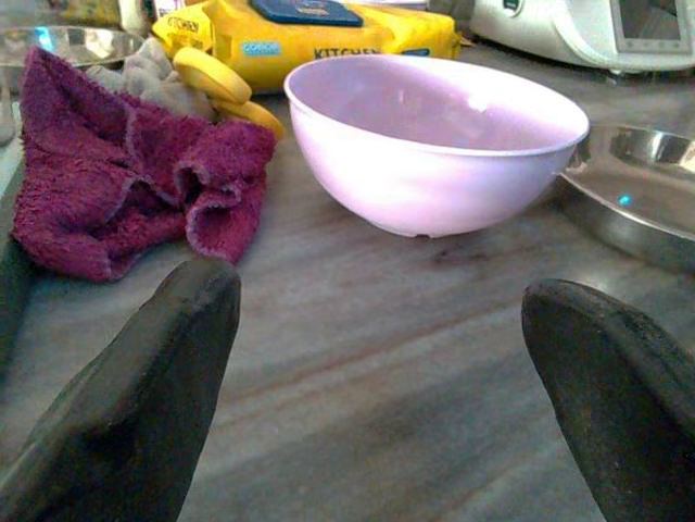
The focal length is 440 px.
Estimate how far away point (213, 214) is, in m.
0.198
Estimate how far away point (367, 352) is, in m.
0.159
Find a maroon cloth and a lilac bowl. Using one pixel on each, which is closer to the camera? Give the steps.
Maroon cloth: at (128, 176), depth ≈ 18.4 cm
Lilac bowl: at (479, 140), depth ≈ 25.4 cm
Comparison: 18.4 < 25.4
Closer to the camera: maroon cloth
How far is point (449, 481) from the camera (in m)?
0.125
